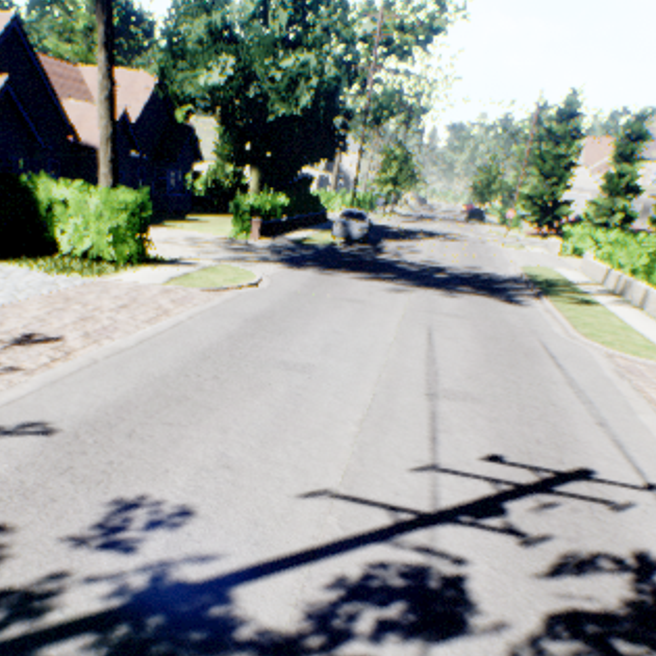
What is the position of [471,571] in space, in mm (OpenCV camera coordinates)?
(1307, 2242, 5963)

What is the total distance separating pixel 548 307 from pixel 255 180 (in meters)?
24.1

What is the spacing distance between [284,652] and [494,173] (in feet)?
263

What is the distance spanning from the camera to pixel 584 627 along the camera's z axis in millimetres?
5362

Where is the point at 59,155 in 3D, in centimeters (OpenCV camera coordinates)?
(-1313, -817, 3306)

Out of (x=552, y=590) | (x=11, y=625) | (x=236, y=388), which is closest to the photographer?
(x=11, y=625)

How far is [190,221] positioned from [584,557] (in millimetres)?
35081

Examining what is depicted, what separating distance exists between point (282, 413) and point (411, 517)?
3093mm

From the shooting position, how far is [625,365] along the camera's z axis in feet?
51.6

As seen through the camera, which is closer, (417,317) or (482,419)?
(482,419)

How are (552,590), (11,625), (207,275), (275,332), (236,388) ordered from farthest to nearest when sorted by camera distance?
(207,275)
(275,332)
(236,388)
(552,590)
(11,625)

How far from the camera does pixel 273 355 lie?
12564 mm

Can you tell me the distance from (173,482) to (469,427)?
4.87 metres

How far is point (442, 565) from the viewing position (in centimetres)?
599

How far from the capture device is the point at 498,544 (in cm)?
656

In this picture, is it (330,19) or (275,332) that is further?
(330,19)

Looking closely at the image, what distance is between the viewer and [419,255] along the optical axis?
36.0m

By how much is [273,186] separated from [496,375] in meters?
39.9

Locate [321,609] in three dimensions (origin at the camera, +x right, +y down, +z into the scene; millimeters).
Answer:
(-48, 2248, 5046)

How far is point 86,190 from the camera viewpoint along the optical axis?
1976 cm

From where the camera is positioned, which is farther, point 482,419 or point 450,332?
point 450,332

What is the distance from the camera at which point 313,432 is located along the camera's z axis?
8.89m

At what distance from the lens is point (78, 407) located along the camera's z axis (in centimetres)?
852
